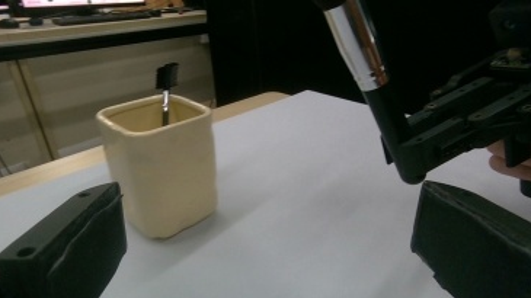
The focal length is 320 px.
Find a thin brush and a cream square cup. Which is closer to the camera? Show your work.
Thin brush: pixel (168, 70), depth ≈ 30.4 cm
Cream square cup: pixel (162, 160), depth ≈ 24.5 cm
Comparison: 24.5 < 30.4
Closer to the camera: cream square cup
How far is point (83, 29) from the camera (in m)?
1.27
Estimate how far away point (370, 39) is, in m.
0.16
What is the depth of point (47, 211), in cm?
33.2
